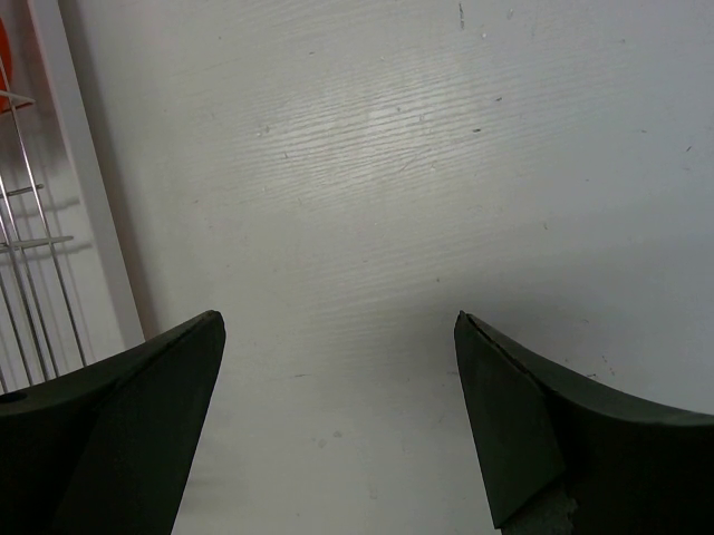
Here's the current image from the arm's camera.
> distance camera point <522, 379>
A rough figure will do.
9 cm.
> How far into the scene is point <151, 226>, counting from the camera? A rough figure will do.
33 cm.
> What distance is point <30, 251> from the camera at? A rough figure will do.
34 cm.
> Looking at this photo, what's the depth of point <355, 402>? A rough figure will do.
32 cm.
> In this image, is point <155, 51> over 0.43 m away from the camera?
No.
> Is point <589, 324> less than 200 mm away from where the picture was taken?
No.
